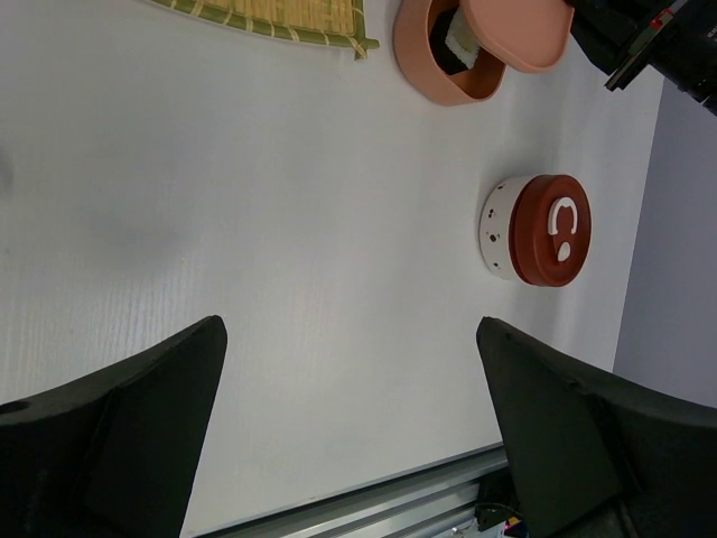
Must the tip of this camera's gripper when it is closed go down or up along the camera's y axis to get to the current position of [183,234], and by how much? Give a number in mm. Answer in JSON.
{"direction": "up", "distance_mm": 44}

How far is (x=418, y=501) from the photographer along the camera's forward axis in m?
0.460

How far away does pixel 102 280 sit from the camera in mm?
256

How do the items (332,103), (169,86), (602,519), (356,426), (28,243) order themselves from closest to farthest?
(602,519) < (28,243) < (169,86) < (332,103) < (356,426)

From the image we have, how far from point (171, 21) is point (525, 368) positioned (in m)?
0.277

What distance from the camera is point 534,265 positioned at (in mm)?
422

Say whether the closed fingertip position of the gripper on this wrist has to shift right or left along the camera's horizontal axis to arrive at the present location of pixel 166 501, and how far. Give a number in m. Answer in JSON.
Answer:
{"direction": "left", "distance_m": 0.045}

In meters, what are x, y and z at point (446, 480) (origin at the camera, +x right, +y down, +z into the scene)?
(0.096, 0.230, 0.483)

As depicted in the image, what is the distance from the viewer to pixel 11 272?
230mm

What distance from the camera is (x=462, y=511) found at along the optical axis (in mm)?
512

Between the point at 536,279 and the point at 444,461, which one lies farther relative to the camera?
the point at 444,461

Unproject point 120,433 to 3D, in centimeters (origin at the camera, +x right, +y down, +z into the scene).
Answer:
(-4.6, 3.1, 8.3)

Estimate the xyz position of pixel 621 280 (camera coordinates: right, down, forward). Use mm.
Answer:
(417, 12, 692)

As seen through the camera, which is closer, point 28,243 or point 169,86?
point 28,243

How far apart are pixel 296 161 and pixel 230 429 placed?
0.202 metres

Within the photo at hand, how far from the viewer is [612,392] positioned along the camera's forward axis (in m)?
0.084

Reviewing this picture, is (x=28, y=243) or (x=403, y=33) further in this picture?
(x=403, y=33)

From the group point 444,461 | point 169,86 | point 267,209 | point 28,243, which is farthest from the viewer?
point 444,461

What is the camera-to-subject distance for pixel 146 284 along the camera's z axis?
0.888ft

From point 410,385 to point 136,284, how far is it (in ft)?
0.875

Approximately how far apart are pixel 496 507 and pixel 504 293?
0.263 meters

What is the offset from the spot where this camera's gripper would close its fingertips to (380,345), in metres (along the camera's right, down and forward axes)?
(0.020, 0.046, 0.247)

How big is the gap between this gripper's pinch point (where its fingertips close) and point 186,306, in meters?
0.178

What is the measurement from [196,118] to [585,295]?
567 mm

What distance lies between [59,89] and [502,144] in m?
0.391

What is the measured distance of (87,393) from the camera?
83 millimetres

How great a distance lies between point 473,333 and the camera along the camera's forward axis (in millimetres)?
477
